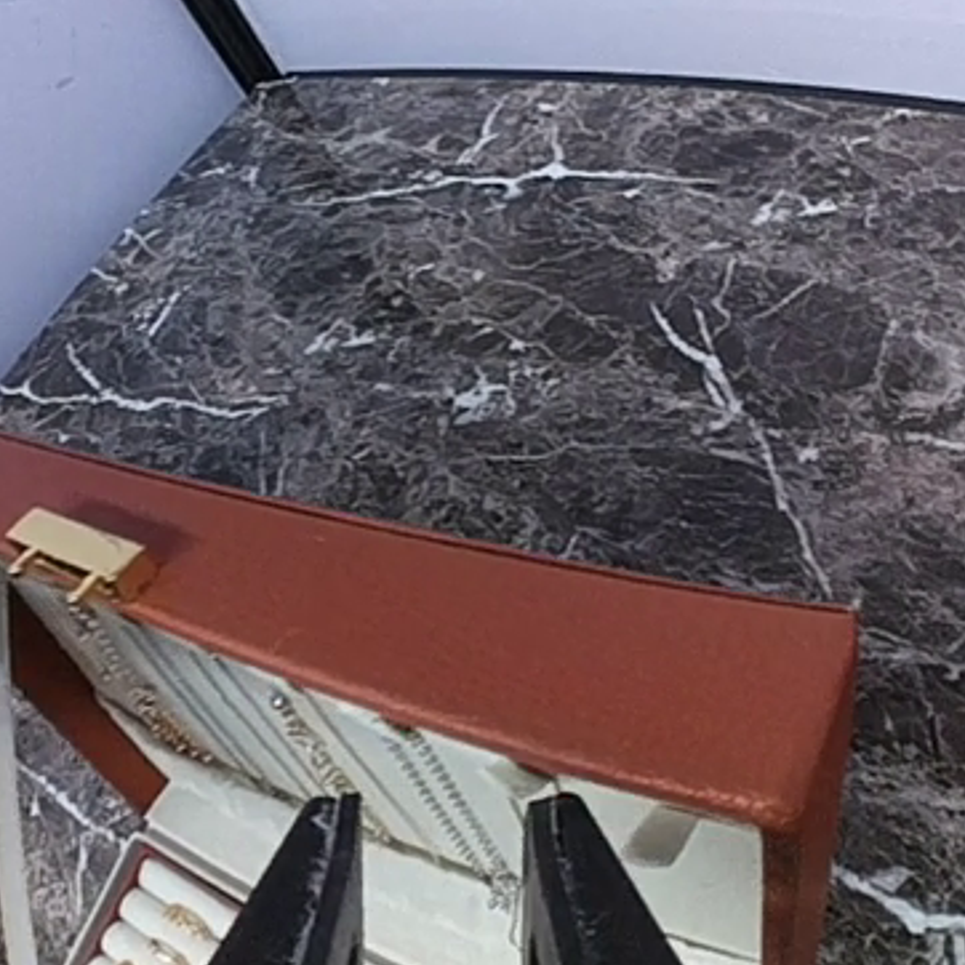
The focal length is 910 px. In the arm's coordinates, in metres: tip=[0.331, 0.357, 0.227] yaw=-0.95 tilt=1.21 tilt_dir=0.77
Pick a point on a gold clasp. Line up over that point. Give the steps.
Gold clasp: at (81, 555)
Going straight down, the gripper lands at: (702, 957)
Error right in the image: about -0.060 m
Error up in the image: about 0.047 m
Image right, in the arm's axes = (cos(yaw), sin(yaw)) = (cos(-0.95), sin(-0.95)) = (0.582, -0.813)
Image up, in the arm's axes = (-sin(yaw), cos(yaw)) = (0.813, 0.582)
Move = error right * image right + error up * image up = -0.060 * (0.582, -0.813) + 0.047 * (0.813, 0.582) = (0.003, 0.076) m
Goal = tip + move = (0.331, 0.357) + (0.003, 0.076) = (0.334, 0.433) m
Distance to move = sqrt(0.003^2 + 0.076^2) = 0.076 m
Already lined up (within 0.02 m)? 0.076 >= 0.02, so no
